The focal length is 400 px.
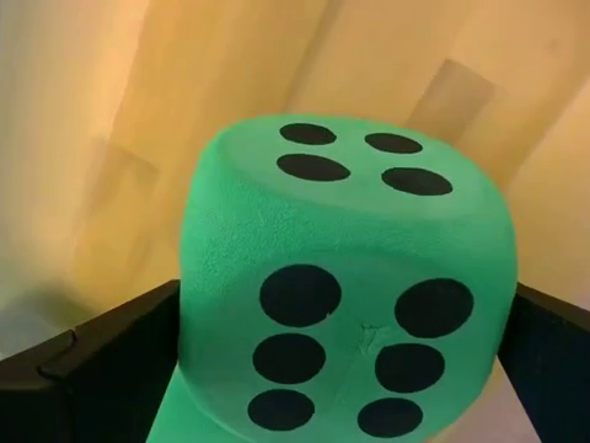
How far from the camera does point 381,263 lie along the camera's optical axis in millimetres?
76

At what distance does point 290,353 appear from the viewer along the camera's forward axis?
0.085 metres

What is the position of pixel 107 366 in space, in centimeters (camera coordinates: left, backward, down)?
(3.3, -7.1, 2.6)

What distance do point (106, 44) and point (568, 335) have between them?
19.3 cm

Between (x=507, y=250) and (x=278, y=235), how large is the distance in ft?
0.158

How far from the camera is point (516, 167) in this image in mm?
158

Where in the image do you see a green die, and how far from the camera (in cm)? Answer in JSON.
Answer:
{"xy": [346, 283], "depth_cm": 7.8}

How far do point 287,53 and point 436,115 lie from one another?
0.212ft

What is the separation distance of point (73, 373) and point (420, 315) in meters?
0.064

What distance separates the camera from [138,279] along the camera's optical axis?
212mm

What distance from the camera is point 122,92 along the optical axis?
0.179 metres

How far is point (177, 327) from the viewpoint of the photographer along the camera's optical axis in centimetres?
10.1

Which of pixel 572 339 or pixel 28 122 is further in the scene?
pixel 28 122

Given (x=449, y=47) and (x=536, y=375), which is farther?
(x=449, y=47)

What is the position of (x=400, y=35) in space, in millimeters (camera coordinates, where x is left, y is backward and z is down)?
(-40, -150, -70)

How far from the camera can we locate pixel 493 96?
0.495ft

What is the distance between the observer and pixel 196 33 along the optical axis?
16.4 centimetres

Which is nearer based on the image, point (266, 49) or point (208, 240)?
point (208, 240)
